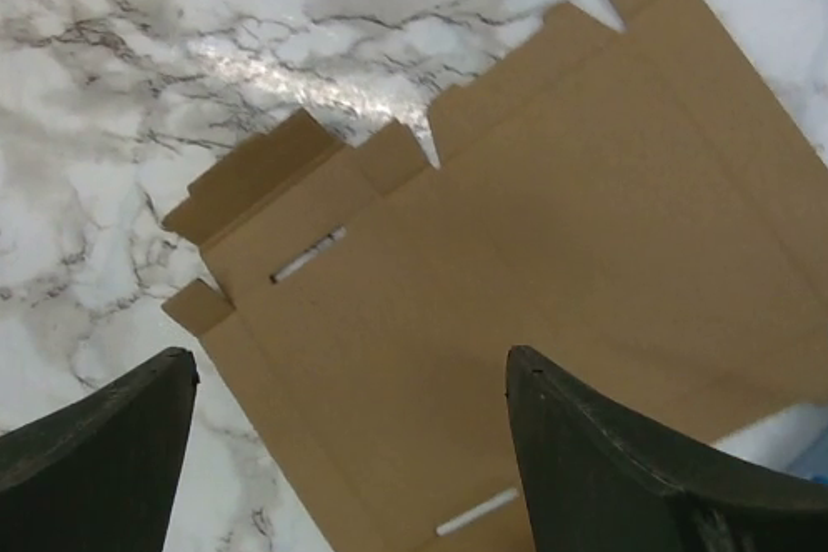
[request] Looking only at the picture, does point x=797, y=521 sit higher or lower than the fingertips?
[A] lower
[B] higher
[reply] A
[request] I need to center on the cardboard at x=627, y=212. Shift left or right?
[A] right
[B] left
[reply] A
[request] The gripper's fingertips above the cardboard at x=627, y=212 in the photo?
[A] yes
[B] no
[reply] B
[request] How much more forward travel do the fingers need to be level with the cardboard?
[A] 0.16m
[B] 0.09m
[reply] B
